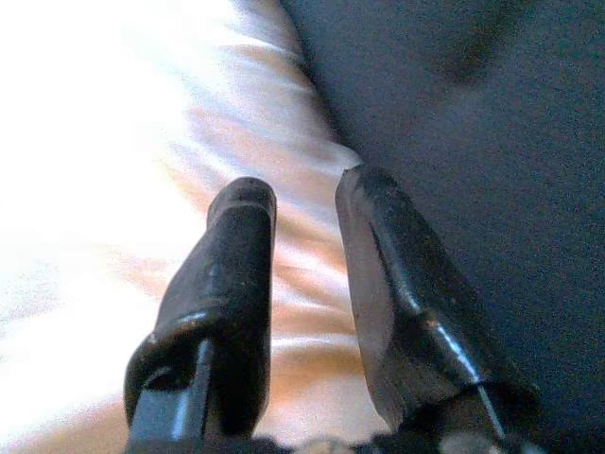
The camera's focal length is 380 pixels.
From the lens, the spot at (523, 112) is about 16.0 cm away.
The spot at (507, 71) sits 16.6 cm from the camera.
The distance from the camera to the spot at (505, 226) is 16.6 cm.
The actual distance between the spot at (130, 77) and the spot at (505, 226) is close to 21.3 cm.
Behind the spot at (265, 391), at a greater camera distance, sits the spot at (273, 205), by 2.3 cm.
Seen from the camera, the spot at (506, 255) lies at a depth of 16.6 cm.
